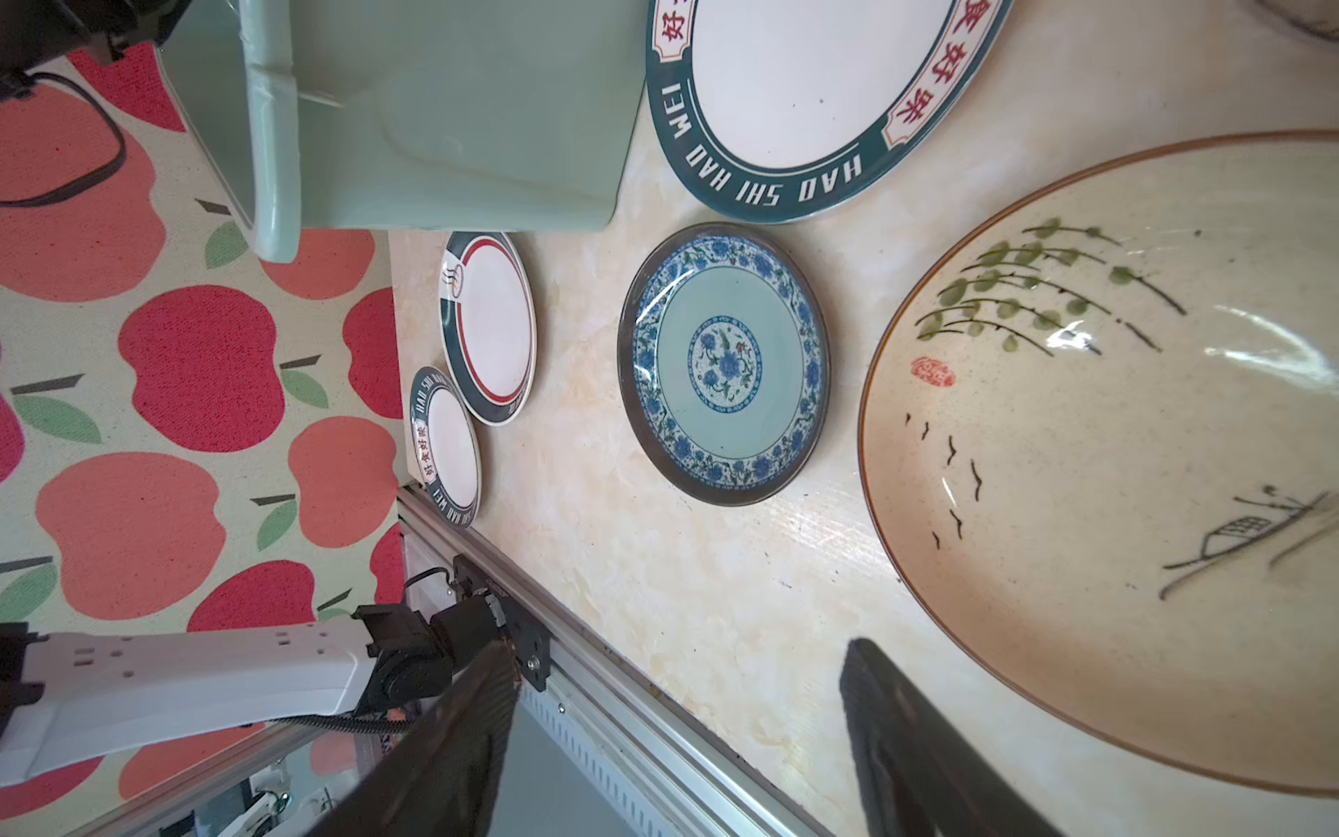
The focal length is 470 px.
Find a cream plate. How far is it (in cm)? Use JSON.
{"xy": [1099, 408], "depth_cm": 16.8}
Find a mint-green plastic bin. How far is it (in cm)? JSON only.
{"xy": [369, 114], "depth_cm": 19.0}
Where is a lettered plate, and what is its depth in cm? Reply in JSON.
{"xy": [797, 94], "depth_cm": 22.9}
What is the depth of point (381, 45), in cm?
18.2
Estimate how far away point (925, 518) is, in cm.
20.2
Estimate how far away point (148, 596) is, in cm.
54.8
